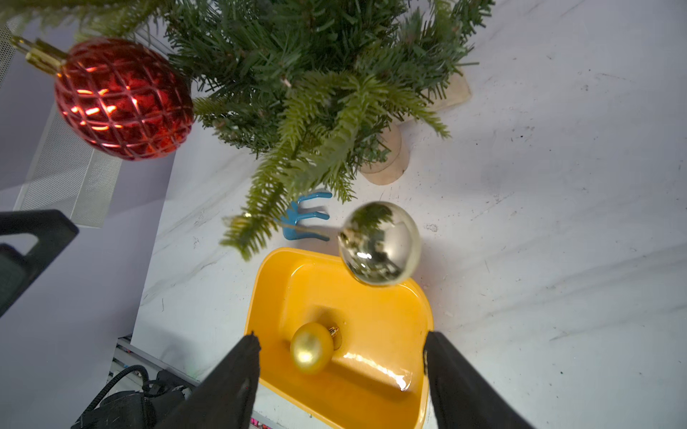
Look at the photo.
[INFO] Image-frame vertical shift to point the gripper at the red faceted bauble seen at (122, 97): up
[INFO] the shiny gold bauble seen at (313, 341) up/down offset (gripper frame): down 20.5 cm
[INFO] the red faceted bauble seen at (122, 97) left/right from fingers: left 11.0 cm
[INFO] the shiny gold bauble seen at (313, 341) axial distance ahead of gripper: 15.3 cm
